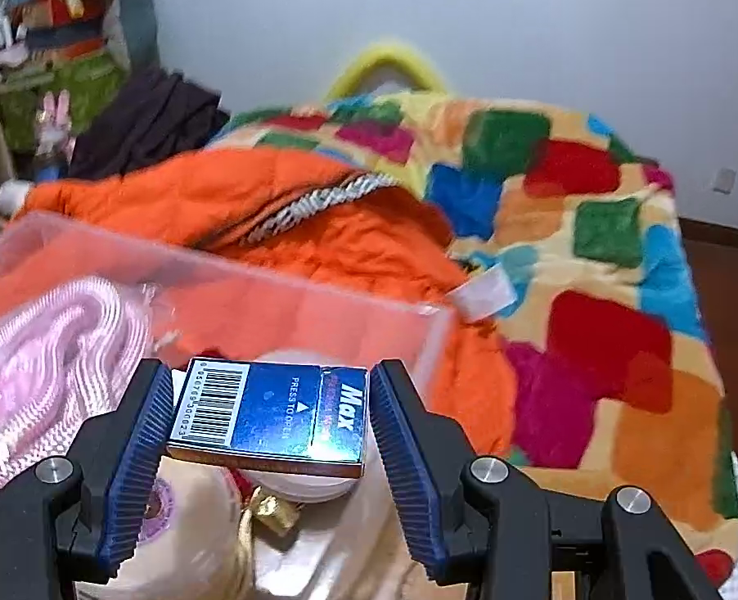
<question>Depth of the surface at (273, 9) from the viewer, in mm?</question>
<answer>around 1506 mm</answer>
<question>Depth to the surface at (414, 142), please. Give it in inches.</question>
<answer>around 34.7 in</answer>
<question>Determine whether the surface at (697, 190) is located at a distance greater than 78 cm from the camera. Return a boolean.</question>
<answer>true</answer>
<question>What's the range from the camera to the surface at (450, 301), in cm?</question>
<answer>around 39.5 cm</answer>
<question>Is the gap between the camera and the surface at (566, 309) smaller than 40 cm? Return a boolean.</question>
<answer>false</answer>
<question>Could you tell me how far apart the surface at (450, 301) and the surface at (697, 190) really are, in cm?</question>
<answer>around 174.0 cm</answer>
